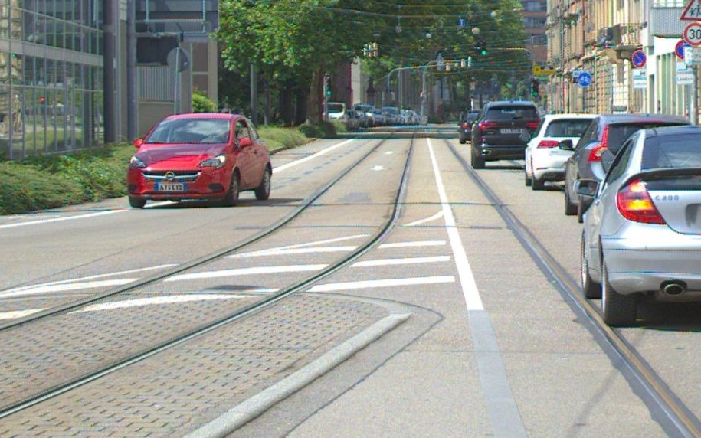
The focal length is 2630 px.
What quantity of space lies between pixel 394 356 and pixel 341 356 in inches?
12.7

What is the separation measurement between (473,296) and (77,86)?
55.9m

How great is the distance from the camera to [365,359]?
15717 millimetres

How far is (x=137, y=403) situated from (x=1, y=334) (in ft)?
14.4

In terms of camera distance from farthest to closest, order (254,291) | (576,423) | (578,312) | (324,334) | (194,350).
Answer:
(254,291), (578,312), (324,334), (194,350), (576,423)

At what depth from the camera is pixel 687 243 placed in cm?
1737

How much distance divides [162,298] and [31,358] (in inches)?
190

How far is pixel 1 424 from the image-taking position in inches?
510

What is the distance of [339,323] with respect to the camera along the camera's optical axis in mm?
18641

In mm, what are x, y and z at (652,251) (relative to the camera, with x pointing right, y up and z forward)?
(2009, -217, 17420)

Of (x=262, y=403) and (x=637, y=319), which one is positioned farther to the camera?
(x=637, y=319)

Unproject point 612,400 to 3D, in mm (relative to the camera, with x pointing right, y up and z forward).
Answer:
(1387, -957, 13898)

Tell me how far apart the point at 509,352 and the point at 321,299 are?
4514 mm

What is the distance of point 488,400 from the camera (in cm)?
1390

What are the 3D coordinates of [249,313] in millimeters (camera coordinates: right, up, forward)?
(-746, -695, 19502)

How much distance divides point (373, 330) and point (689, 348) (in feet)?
7.61

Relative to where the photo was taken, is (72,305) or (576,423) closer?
(576,423)

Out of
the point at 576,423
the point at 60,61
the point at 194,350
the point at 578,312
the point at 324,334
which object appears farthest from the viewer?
the point at 60,61

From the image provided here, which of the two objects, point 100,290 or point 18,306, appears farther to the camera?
point 100,290

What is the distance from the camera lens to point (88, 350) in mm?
16726

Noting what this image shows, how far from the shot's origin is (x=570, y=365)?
15795mm

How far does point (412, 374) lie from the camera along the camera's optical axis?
1524 cm

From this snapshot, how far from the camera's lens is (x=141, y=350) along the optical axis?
16.7 meters
